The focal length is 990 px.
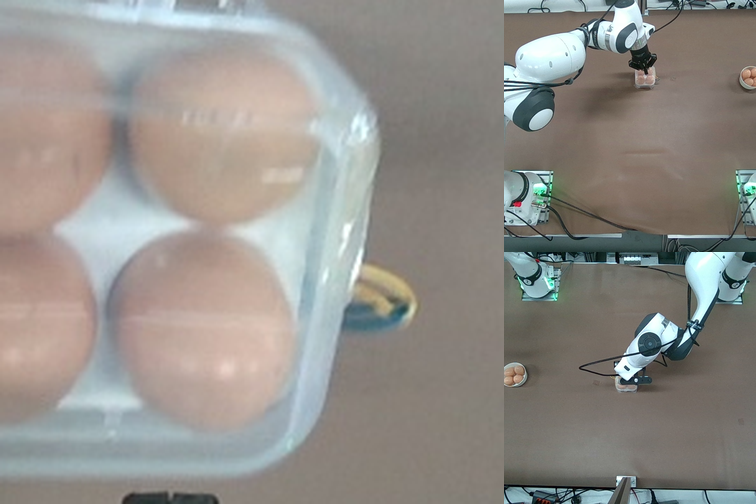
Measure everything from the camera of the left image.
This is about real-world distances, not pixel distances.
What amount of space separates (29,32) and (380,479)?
0.590 ft

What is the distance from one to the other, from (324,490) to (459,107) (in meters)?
0.123

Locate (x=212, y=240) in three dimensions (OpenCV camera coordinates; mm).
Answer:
(-9, -3, 226)

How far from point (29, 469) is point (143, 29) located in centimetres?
10.5

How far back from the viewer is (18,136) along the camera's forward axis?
0.657 ft

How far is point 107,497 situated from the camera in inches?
11.42

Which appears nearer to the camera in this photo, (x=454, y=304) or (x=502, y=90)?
(x=502, y=90)

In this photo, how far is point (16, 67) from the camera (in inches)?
7.98

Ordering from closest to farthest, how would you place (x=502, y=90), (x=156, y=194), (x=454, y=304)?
(x=156, y=194), (x=502, y=90), (x=454, y=304)

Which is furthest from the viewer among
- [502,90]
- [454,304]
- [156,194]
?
[454,304]

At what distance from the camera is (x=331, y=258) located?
220 mm

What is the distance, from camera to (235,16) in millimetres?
241

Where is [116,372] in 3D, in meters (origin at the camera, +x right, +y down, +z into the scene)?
(-0.031, 0.027, 0.225)

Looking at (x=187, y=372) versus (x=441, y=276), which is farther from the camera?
(x=441, y=276)

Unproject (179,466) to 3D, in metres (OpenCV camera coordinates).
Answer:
(-0.017, 0.050, 0.235)

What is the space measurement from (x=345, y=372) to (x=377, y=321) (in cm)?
1.8

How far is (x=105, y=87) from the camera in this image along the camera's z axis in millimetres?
205

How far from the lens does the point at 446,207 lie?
0.927ft

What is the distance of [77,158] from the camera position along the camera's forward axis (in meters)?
0.201

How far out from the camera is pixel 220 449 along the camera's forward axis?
0.229 metres

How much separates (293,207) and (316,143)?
1.6 cm

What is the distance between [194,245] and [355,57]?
73 mm
